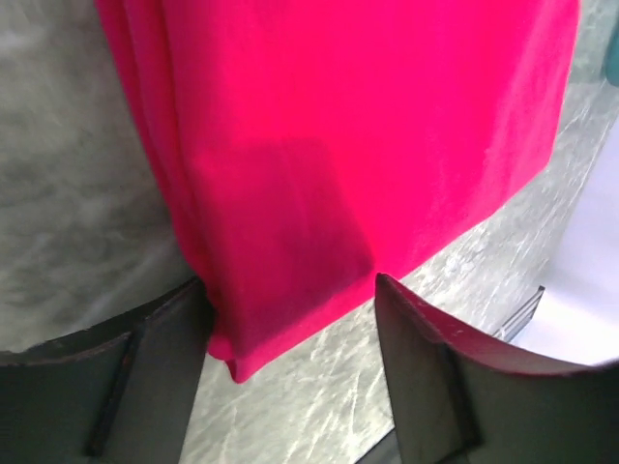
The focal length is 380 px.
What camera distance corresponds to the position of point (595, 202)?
0.600 metres

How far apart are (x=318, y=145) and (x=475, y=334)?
83 mm

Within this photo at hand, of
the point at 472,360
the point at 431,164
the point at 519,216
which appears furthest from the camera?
the point at 519,216

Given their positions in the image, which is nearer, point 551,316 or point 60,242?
point 60,242

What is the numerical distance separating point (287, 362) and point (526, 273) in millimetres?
474

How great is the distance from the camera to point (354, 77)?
0.138 m

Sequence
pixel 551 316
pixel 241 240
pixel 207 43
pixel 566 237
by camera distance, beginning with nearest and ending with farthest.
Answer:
pixel 207 43 < pixel 241 240 < pixel 566 237 < pixel 551 316

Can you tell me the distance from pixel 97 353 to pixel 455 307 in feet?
1.215

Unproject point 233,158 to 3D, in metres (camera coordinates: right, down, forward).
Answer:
(-0.023, -0.023, 0.115)

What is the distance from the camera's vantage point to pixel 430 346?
3.16 inches

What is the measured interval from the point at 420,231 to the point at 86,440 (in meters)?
0.159

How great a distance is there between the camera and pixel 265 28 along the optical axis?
0.361 feet

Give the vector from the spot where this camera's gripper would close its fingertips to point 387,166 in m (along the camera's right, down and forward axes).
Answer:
(0.040, -0.047, 0.013)

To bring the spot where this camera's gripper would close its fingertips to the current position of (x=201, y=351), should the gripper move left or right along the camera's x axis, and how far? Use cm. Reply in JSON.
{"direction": "left", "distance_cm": 3.1}

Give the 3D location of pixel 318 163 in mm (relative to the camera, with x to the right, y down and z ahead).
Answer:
(4, -26, 140)

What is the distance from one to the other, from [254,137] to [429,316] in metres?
0.073

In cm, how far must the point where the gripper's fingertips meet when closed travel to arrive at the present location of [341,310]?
3.7

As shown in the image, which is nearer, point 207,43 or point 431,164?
point 207,43

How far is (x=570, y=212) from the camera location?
1.934 feet

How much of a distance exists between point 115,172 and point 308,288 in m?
0.079

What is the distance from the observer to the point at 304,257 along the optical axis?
14.5cm

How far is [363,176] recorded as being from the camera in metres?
0.155

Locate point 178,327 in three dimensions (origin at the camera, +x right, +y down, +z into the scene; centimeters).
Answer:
(-3.8, 2.7, 10.9)

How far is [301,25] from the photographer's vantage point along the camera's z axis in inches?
4.66

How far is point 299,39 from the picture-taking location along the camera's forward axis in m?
0.120

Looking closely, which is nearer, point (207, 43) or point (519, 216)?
point (207, 43)

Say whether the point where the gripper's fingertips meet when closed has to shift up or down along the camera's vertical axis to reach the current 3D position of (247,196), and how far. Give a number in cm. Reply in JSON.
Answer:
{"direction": "up", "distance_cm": 3.0}
